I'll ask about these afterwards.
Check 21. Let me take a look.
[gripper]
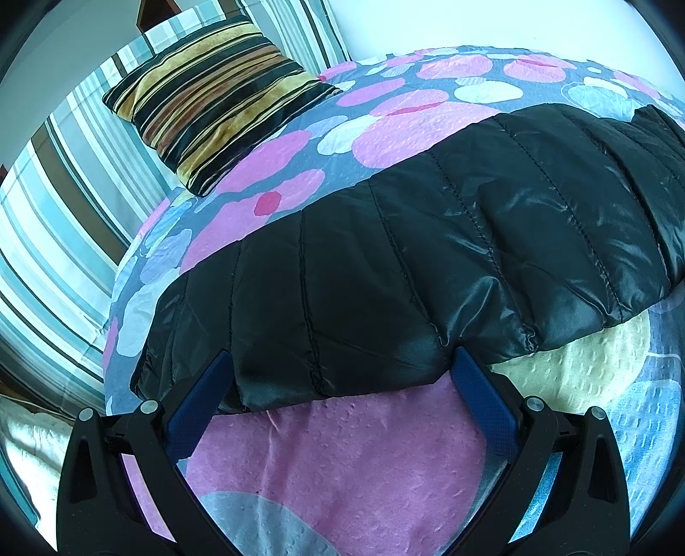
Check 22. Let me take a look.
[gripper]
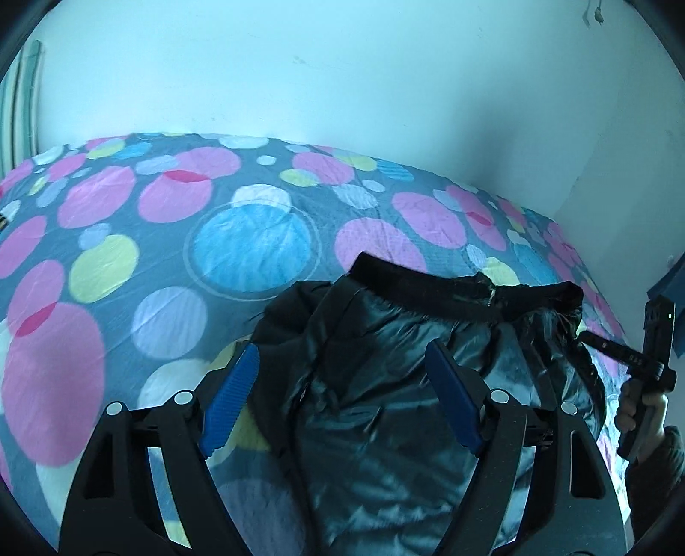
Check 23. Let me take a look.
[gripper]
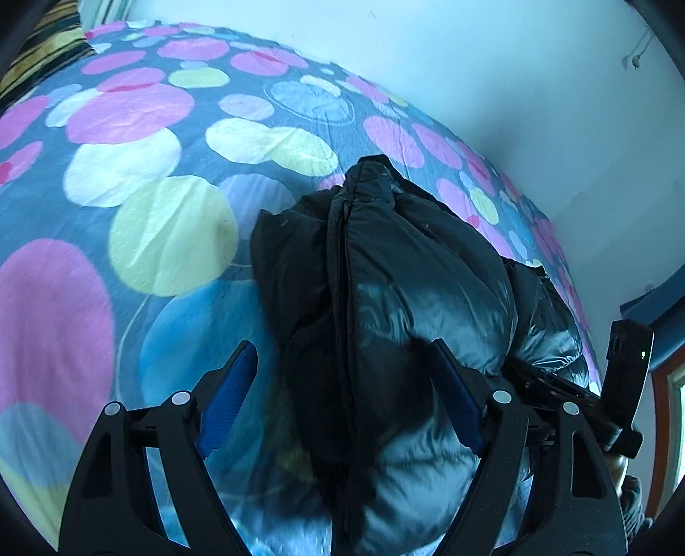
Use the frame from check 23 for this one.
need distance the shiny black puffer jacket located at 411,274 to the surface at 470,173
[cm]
56.8 cm.

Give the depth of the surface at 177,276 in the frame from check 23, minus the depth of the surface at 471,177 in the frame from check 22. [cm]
-54.1 cm.

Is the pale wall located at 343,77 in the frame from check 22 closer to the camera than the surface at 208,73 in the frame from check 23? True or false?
False.

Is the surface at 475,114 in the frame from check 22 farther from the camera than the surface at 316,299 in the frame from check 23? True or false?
True.

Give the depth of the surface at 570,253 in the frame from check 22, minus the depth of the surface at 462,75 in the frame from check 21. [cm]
36.9 cm.

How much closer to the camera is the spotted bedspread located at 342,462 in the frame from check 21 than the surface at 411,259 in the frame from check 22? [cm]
27.5 cm.

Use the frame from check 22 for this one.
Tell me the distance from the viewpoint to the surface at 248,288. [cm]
25.3 cm.

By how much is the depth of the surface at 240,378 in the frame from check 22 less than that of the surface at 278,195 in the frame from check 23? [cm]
13.2 cm.

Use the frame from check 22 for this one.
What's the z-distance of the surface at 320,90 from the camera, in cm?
46.2 cm.

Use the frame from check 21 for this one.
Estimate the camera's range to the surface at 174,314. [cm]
15.1 cm.

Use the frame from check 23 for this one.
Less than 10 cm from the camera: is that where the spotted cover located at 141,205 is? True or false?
False.

